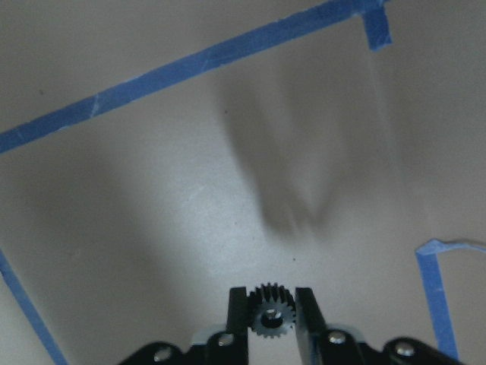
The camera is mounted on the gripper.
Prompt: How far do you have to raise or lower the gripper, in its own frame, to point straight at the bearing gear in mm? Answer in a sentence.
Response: Moving 9 millimetres up aligns it.

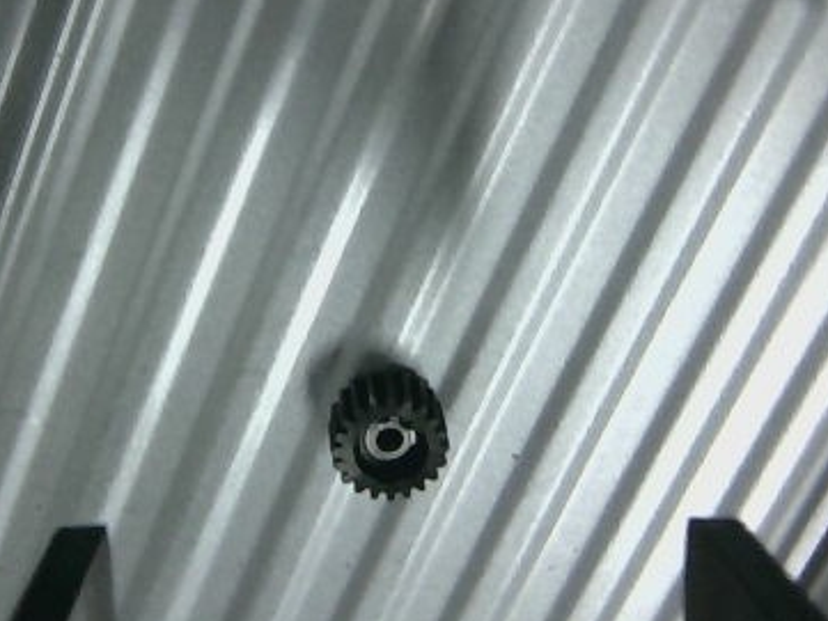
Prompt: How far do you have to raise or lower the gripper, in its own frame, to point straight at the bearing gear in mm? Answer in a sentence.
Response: Moving 8 millimetres up aligns it.

